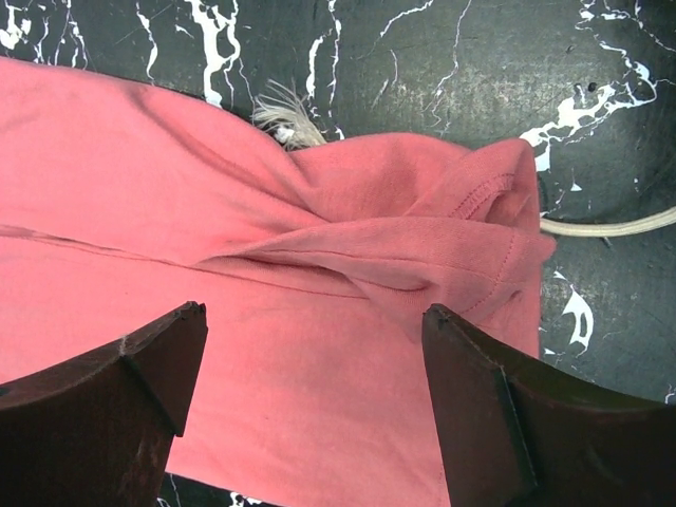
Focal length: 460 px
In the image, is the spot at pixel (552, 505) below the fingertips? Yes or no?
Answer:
Yes
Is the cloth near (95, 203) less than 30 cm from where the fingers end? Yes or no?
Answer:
Yes
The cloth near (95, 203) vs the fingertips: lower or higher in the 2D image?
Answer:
Higher
